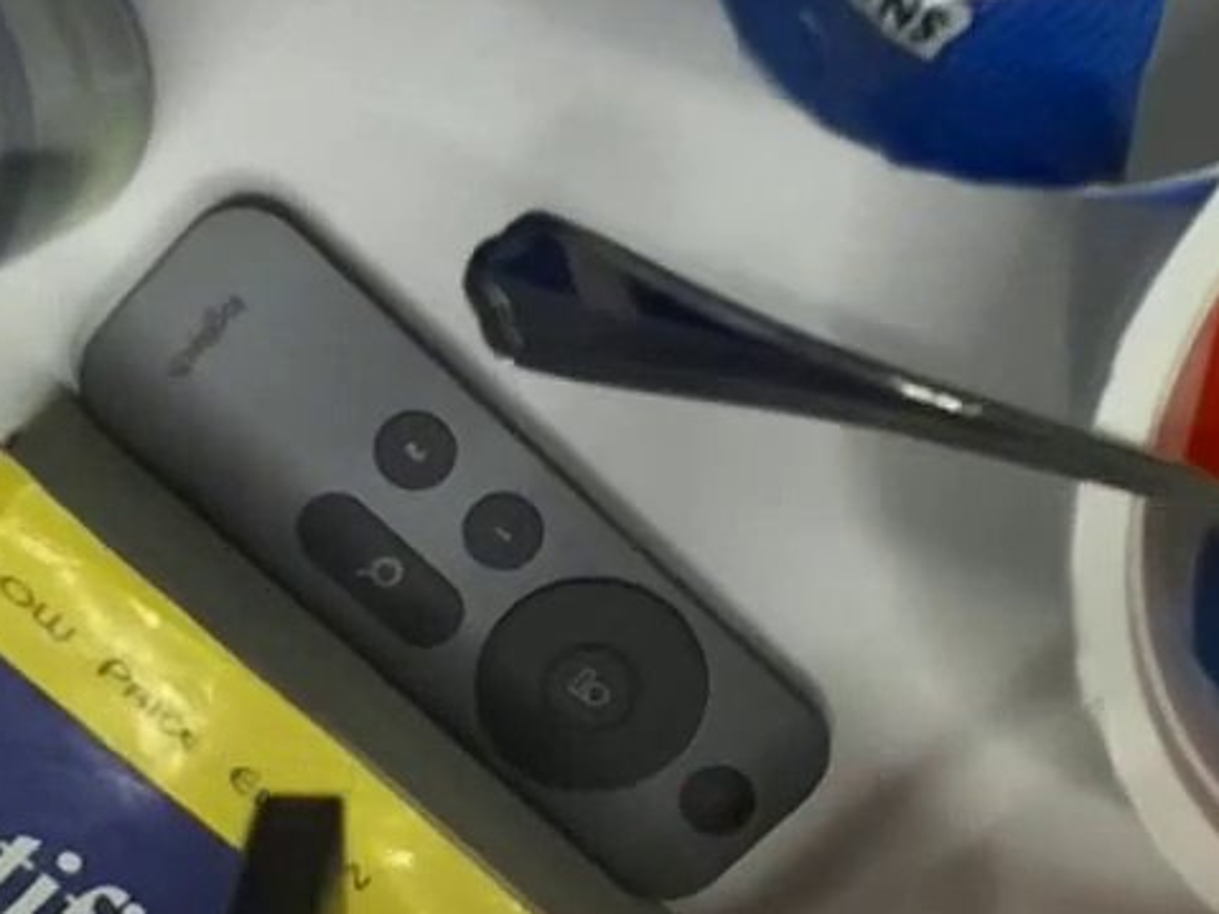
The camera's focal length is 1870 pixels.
What is the true length of the remote at x=474, y=574, not its size in pixels? Round it.
Answer: ~14 centimeters
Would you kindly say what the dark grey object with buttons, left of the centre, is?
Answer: A remote control
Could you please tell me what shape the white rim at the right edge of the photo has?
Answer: The white rim is curved, like part of a circle.
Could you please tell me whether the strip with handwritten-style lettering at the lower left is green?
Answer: No, that strip is yellow.
Ignore everything else; how wide is the remote at x=474, y=574? Round it.
Answer: ~5 centimeters
